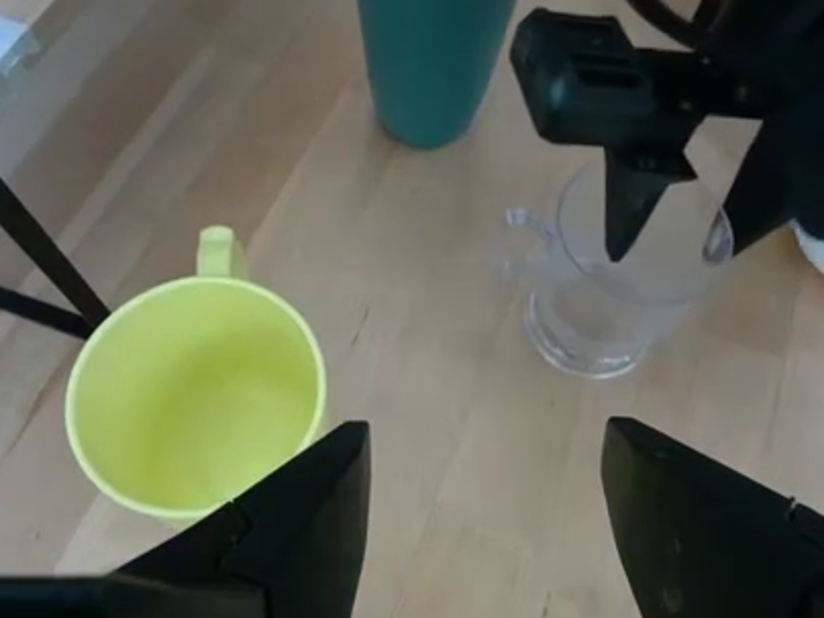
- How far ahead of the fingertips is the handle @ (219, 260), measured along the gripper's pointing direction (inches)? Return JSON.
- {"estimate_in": 6.1}
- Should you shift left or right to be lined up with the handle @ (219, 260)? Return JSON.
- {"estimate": "left"}
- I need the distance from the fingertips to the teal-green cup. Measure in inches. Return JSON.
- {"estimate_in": 9.2}
